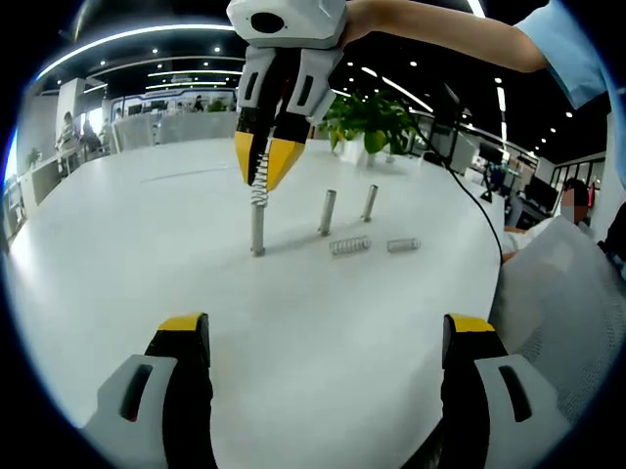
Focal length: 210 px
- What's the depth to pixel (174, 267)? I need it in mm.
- 170 mm.
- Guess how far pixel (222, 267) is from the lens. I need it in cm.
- 18.8 cm.
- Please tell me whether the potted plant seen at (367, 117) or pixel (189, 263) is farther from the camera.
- The potted plant seen at (367, 117).
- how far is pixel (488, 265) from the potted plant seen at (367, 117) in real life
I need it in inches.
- 21.8 in.
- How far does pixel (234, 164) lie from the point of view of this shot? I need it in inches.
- 20.0 in.
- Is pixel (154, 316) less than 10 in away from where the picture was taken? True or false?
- True.
